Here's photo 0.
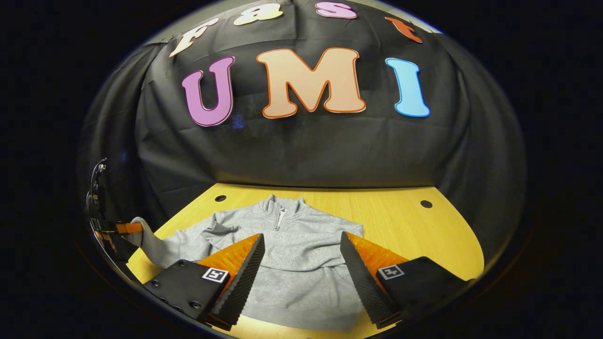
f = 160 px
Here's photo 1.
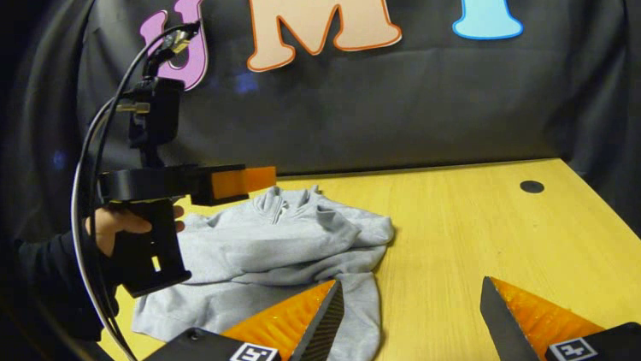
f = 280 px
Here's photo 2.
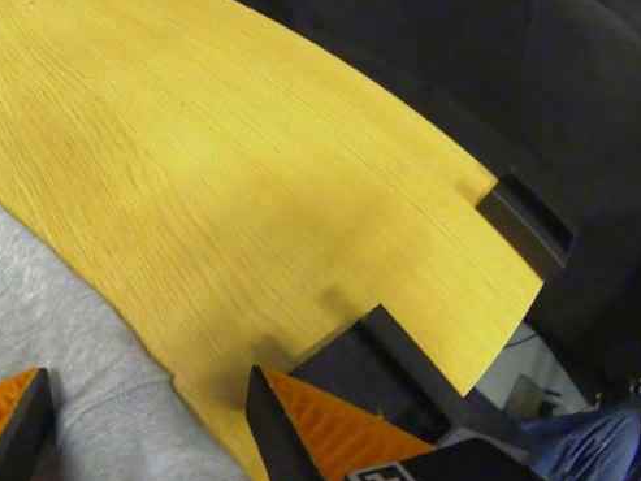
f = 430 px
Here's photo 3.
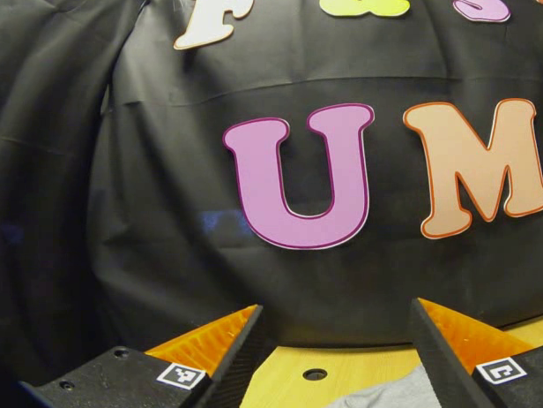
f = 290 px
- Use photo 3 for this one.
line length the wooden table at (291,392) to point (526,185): 695 mm.
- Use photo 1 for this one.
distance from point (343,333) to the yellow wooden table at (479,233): 289 mm.
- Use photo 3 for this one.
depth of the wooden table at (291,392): 460 mm.
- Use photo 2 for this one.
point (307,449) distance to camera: 97 mm.
